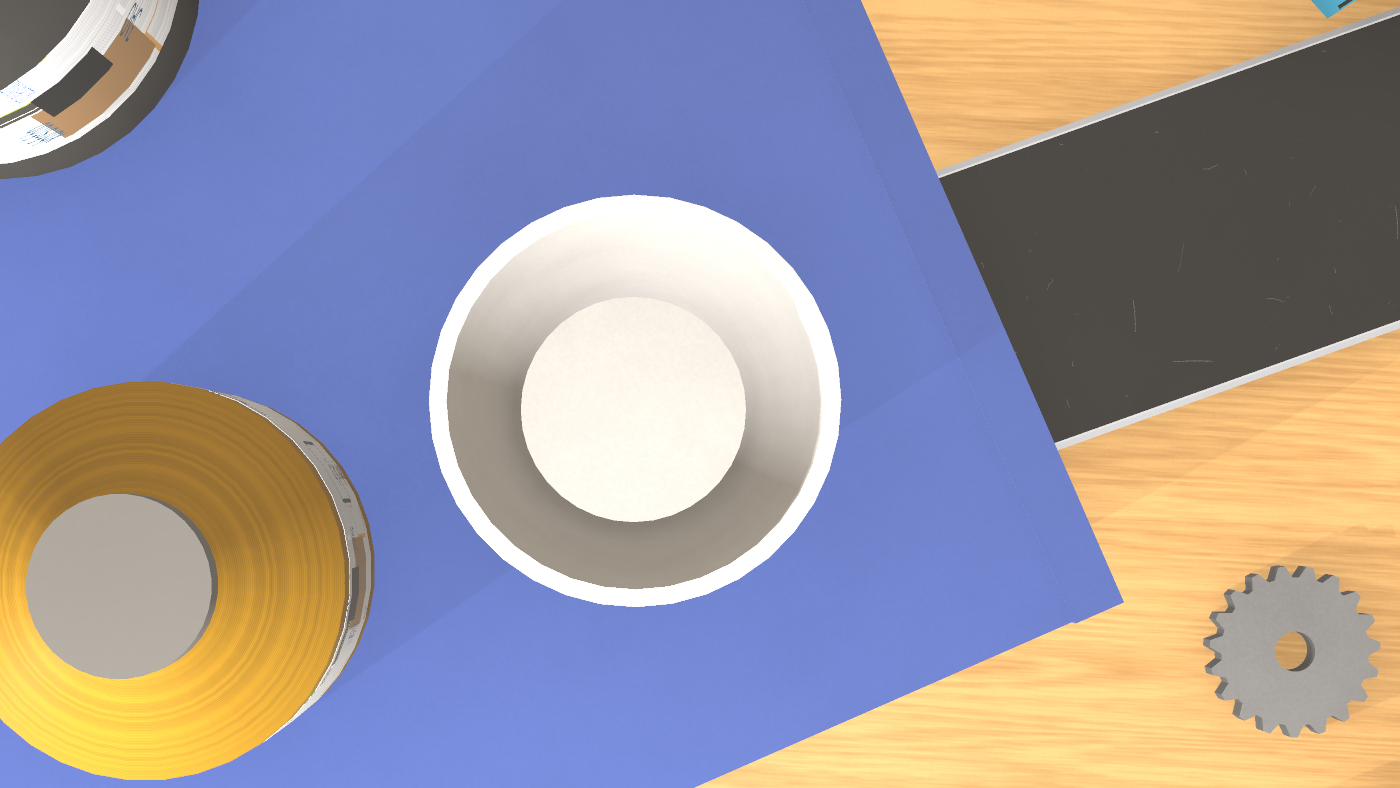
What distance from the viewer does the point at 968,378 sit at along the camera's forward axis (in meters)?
0.933

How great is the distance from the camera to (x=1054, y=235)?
1.220 m

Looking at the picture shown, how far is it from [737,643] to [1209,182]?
32.9 centimetres

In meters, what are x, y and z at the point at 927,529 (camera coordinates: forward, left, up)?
(0.933, -0.044, -0.026)

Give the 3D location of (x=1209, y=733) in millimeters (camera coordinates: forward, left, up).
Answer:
(1227, -129, -86)

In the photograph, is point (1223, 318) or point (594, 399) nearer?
point (594, 399)

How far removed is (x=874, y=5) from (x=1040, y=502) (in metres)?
0.320

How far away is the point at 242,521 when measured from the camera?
81.2cm

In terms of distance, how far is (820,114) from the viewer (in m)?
0.934

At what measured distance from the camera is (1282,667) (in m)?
1.213

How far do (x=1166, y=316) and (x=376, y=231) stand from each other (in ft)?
1.114

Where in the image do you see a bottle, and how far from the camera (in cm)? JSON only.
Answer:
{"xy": [172, 578], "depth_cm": 78.5}

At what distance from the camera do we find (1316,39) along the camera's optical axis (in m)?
1.223

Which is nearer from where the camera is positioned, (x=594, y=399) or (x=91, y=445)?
(x=91, y=445)

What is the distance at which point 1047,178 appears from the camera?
1.220 m

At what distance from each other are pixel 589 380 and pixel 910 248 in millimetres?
67

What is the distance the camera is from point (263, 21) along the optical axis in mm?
933
